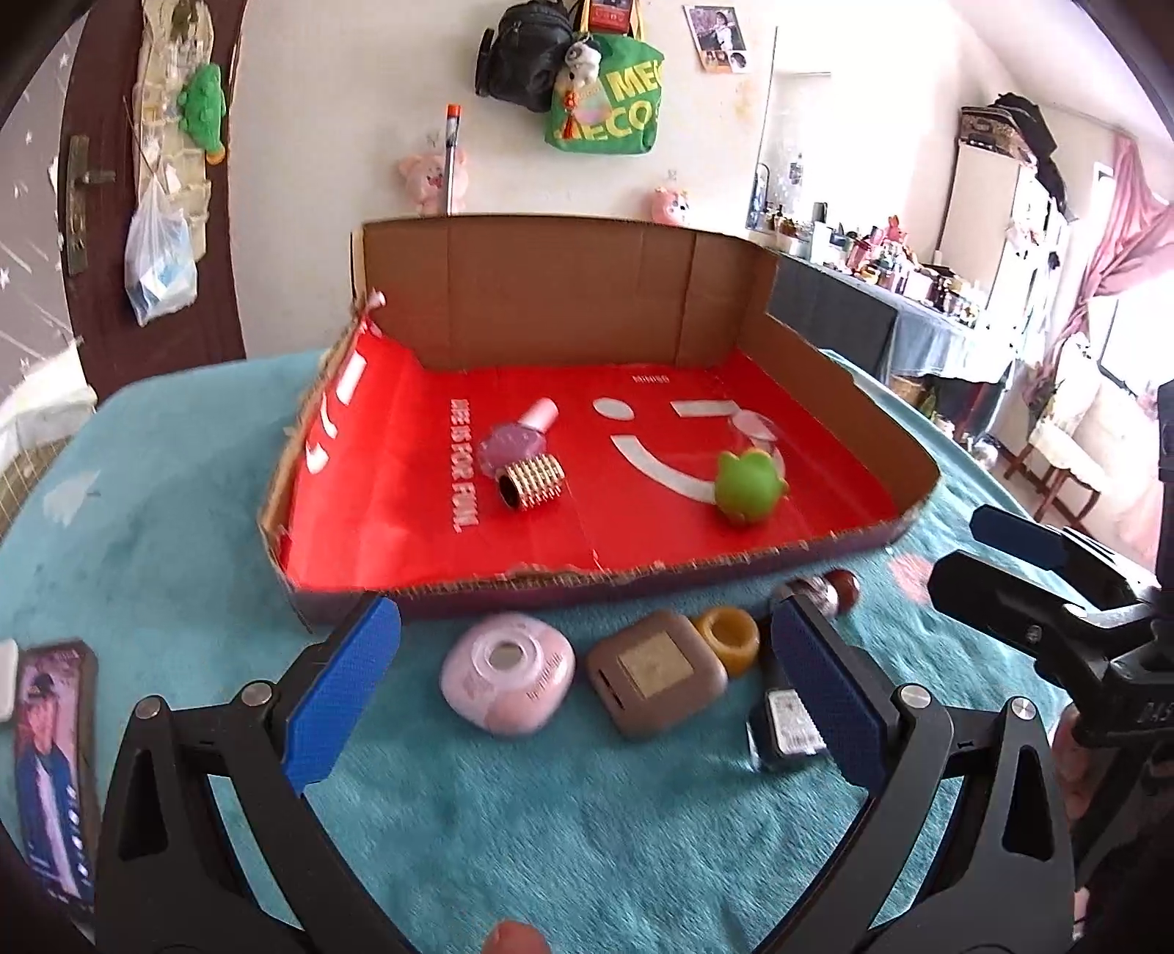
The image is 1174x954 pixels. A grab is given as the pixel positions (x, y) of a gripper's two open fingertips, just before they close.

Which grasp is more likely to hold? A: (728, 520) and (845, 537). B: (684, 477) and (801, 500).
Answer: B

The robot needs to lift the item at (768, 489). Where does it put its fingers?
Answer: [[699, 492], [790, 514]]

